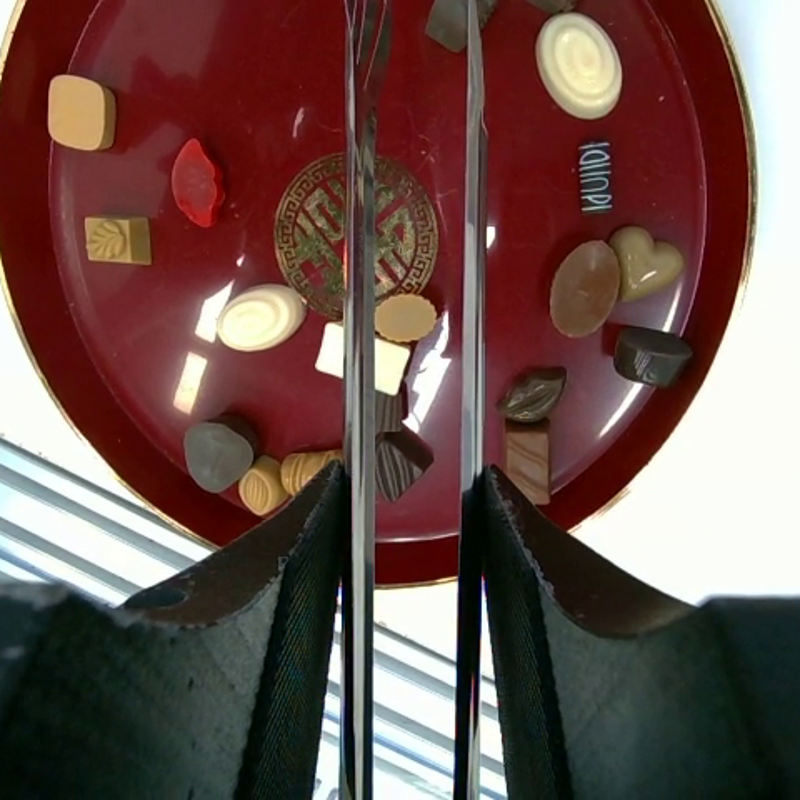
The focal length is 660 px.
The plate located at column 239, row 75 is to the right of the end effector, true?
no
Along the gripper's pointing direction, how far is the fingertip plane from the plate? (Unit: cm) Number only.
18.5
